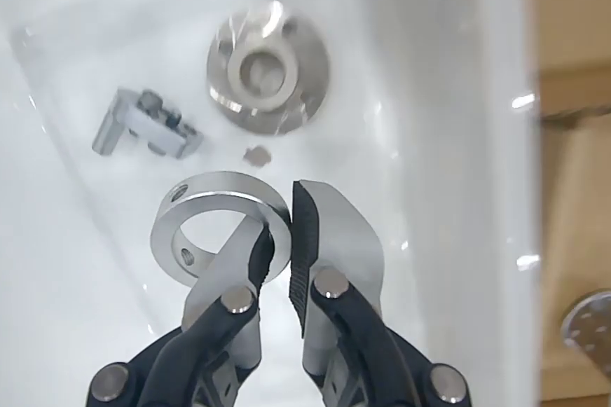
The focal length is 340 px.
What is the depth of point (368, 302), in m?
0.083
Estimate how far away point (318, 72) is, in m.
0.171
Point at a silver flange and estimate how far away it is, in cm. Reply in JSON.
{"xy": [268, 61], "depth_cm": 17.0}
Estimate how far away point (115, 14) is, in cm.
16.7
